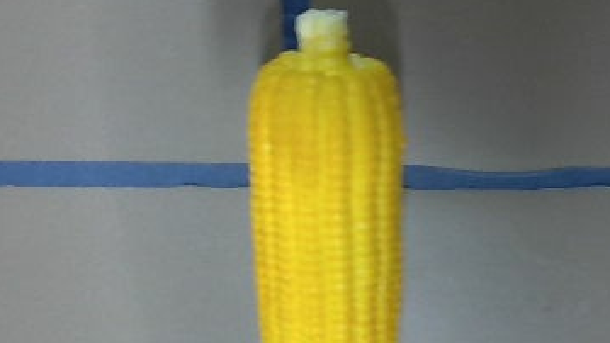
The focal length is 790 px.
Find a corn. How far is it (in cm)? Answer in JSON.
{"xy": [327, 141], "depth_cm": 24.1}
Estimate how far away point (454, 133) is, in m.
0.292
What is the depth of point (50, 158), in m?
0.286
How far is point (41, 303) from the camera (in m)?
0.300
